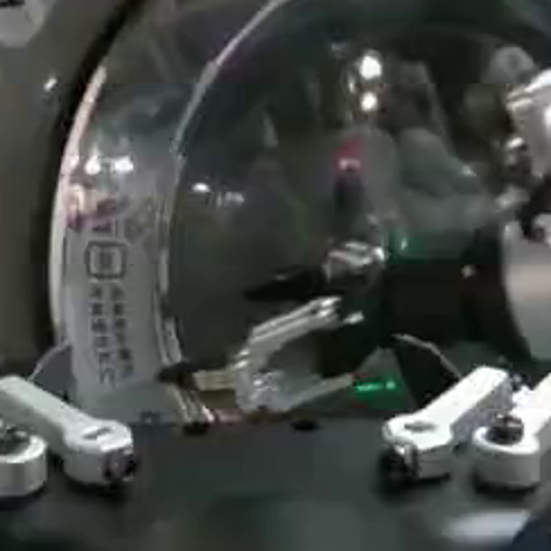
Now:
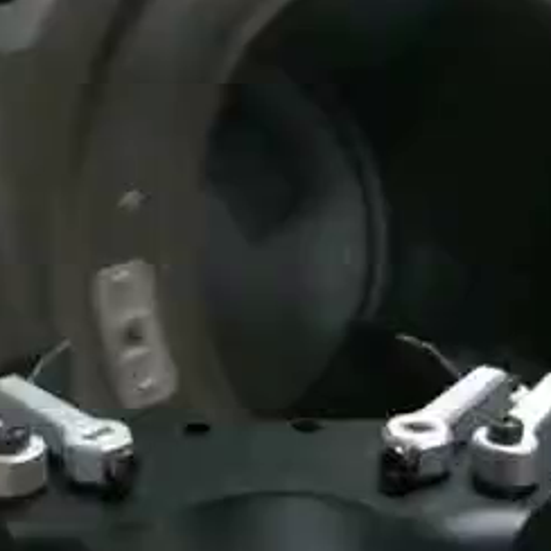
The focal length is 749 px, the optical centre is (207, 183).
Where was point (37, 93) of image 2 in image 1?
[32, 86]
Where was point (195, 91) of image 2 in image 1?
[167, 97]
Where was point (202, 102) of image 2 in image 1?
[173, 107]
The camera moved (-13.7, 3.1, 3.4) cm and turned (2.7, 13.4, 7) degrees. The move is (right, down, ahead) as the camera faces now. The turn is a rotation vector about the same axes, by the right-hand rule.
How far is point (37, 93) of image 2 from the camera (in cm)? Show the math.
In image 1: (32, 86)
Lens distortion: small
Corrected for the turn = (32, 86) rotated by (-2.7, -13.4, -7) degrees = (-175, 150)
Shift in x = -175 - 37 = -212 px
Pixels from centre = -175 - 207 = -382 px
Depth = (focal length × move right - pixels from centre × move ahead) / shift = (749 × (-13.7) - (-382) × 3.4) / (-212) = (-10261.3 - (-1298.8)) / (-212) = -8962.5 / (-212) = 42.3 cm
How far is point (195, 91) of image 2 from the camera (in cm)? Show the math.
In image 1: (167, 97)
Lens distortion: small
Corrected for the turn = (167, 97) rotated by (-2.7, -13.4, -7) degrees = (-22, 147)
Shift in x = -22 - 195 = -217 px
Pixels from centre = -22 - 207 = -229 px
Depth = (focal length × move right - pixels from centre × move ahead) / shift = (749 × (-13.7) - (-229) × 3.4) / (-217) = (-10261.3 - (-778.6)) / (-217) = -9482.7 / (-217) = 43.7 cm
